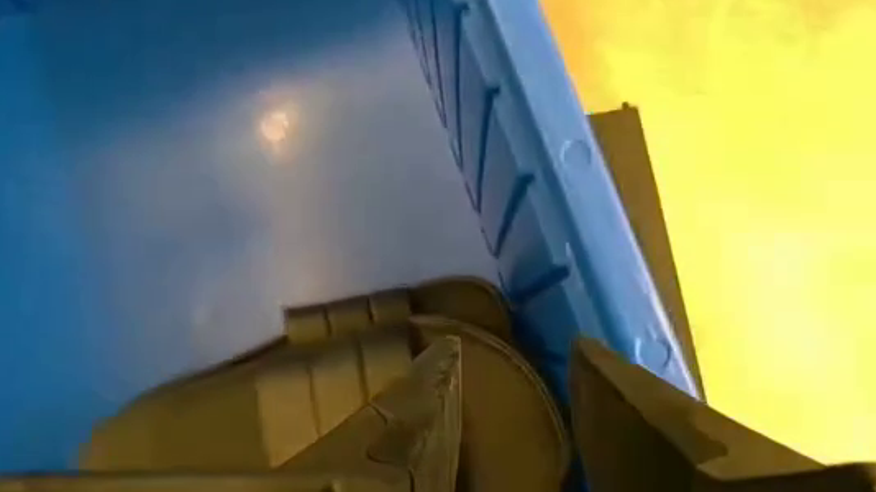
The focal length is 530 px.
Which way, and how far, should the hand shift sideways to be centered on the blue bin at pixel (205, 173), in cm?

19.2 centimetres left

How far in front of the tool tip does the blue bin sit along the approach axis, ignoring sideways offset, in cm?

26.6 centimetres

